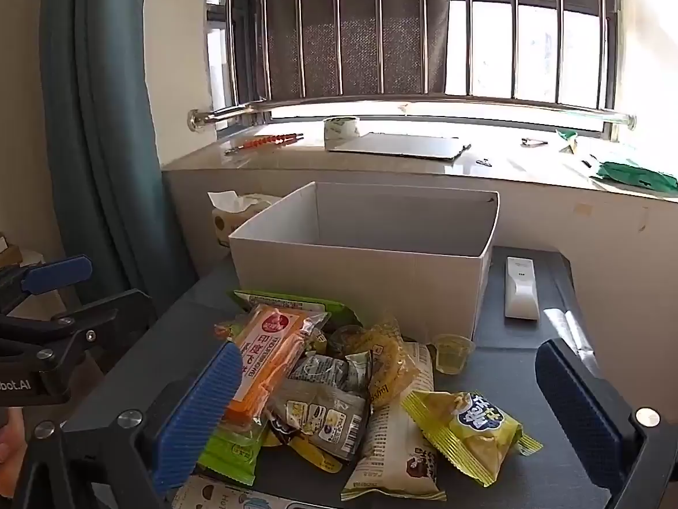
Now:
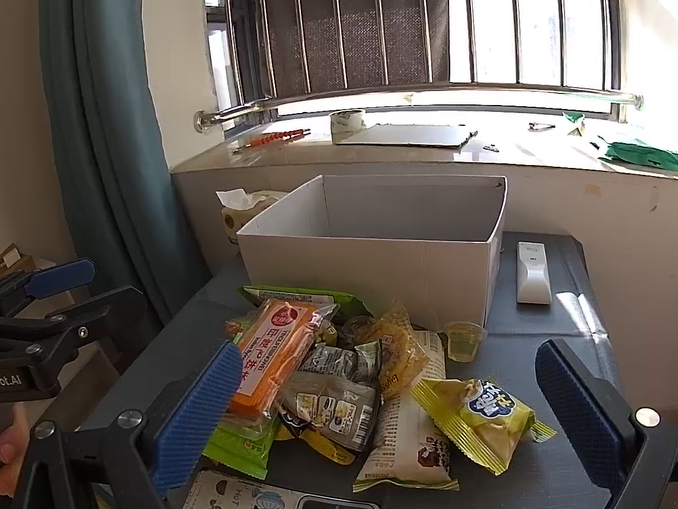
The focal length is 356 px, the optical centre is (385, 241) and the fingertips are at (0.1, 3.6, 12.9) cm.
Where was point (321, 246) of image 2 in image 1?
[313, 254]
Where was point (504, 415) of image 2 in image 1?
[493, 428]
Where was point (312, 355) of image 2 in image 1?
[302, 363]
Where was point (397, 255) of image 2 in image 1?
[388, 266]
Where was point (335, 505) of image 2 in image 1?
out of view
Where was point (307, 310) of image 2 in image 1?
[298, 318]
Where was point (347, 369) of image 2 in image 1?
[338, 378]
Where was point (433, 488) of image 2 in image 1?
[421, 498]
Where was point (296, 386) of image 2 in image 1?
[286, 393]
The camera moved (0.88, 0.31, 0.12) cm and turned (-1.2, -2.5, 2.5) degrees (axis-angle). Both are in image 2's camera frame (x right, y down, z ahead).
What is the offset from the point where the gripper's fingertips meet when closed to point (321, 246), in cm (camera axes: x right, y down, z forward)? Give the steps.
In image 1: (313, 254)
Lens distortion: too large to triangulate
Estimated depth ~ 36.9 cm
Right of the camera = (x - centre x) * depth / focal length = (321 - 385) * 36.9 / 356 = -6.6 cm
Down from the camera = (y - centre y) * depth / focal length = (246 - 241) * 36.9 / 356 = 0.5 cm
From the fingertips = (right, down, depth) - fingertips = (-6.6, 0.5, 36.9) - (0.1, 3.6, 12.9) = (-6.7, -3.1, 24.0) cm
Between the fingers? no
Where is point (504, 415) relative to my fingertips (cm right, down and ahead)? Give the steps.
In image 1: (493, 428)
Lens distortion: significant, but it mostly cancels in the depth
With the camera's turn undone = (493, 428) rotated by (1.2, 2.5, -2.5) degrees = (517, 416)
Shift in x = 517 - 504 = 13 px
Pixels from centre = 517 - 385 = 132 px
Depth = (focal length * move right - pixels from centre * move ahead) / shift = (356 * 0.88 - 132 * 0.12) / 13 = (313.28 - 15.84) / 13 = 297.44 / 13 = 22.9 cm
Right of the camera ~ 8.7 cm
Down from the camera ~ 12.9 cm
From the fingertips = (right, down, depth) - fingertips = (8.7, 12.9, 22.9) - (0.1, 3.6, 12.9) = (8.6, 9.3, 10.0) cm
Between the fingers? no
